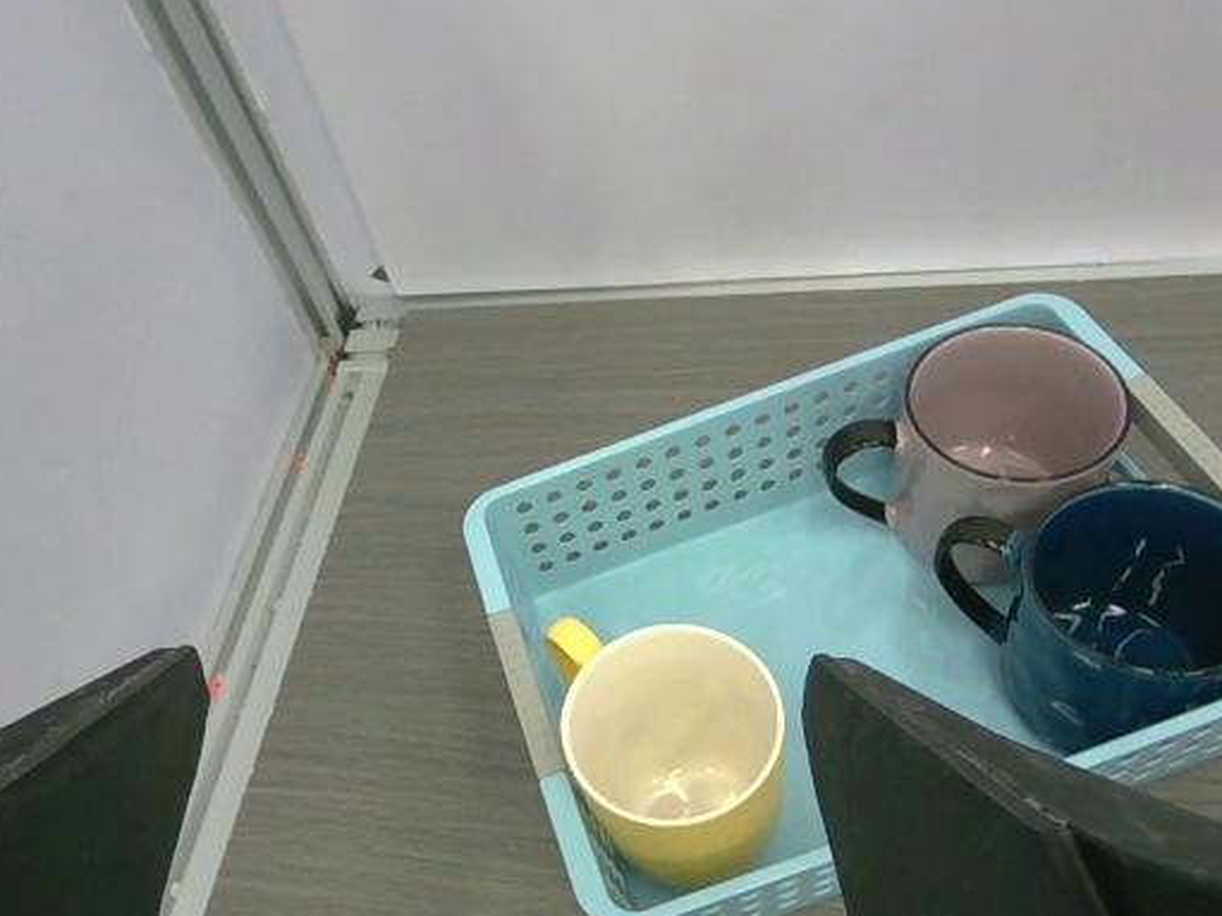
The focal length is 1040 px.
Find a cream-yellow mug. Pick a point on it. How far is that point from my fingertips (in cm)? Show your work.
Where the fingertips would meet: pixel (496, 680), depth ≈ 14.9 cm
Cream-yellow mug: pixel (670, 711), depth ≈ 41.0 cm
Ahead = object depth − fingertip depth = 41.0 − 14.9 = 26.1 cm
Right of the fingertips ≈ 6.3 cm
Down from the fingertips ≈ 4.5 cm
Straight-line distance = √(ahead² + right² + down²) = √(26.1² + 6.3² + 4.5²) = 27.2 cm
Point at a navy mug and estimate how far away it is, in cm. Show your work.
Pixel: (1134, 634)
Edge pixels: (1085, 493), (1164, 716)
Apparent span = √((1164 − 1085)² + (716 − 493)²) = 237 px
Real span ≈ 9.2 cm
Depth = focal length × real span ÷ apparent span = 1040 × 9.2 ÷ 237 = 40.4 cm
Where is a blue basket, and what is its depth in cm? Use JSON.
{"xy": [685, 527], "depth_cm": 52.8}
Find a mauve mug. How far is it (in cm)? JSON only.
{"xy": [1007, 429], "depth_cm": 47.2}
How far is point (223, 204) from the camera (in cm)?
63.3
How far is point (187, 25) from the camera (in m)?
0.560
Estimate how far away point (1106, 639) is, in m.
0.445
